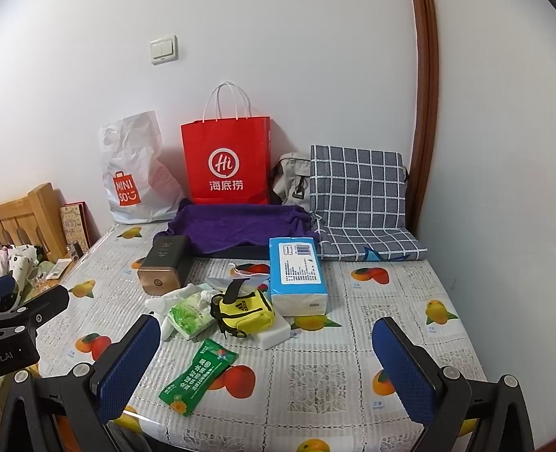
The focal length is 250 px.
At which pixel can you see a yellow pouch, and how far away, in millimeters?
(245,309), 354 millimeters

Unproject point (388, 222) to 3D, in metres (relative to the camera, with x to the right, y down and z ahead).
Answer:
(0.297, -0.013, 0.630)

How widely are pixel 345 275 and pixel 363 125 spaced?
1.593 feet

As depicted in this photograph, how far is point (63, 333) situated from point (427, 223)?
1010 mm

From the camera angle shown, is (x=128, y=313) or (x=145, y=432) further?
(x=128, y=313)

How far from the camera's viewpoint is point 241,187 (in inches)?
26.98

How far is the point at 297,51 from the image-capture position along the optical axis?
23.51 inches

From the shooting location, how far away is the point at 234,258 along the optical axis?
53.5 cm

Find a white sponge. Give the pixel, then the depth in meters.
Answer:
(274,331), 0.330 meters

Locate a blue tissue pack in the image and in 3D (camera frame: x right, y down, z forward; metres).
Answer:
(296, 272), at (0.031, 0.076, 0.407)

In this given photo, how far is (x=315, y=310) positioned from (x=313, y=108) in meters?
0.571

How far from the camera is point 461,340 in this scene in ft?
1.046

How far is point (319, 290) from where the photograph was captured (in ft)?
1.225

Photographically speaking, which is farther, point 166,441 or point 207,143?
point 207,143

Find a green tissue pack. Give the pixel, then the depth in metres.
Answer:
[191, 317], 0.348 metres

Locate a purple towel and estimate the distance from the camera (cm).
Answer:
(241, 221), 67.1 cm

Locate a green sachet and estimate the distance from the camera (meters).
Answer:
(199, 369), 0.297 meters

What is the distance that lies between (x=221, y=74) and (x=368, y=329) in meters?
0.740

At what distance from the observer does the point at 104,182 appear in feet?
2.062

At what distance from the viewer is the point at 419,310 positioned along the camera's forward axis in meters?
0.392

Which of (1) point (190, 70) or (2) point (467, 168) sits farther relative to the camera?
(1) point (190, 70)

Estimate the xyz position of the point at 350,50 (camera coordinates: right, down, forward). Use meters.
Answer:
(0.218, -0.523, 0.587)

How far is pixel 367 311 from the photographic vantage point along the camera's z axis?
0.398m
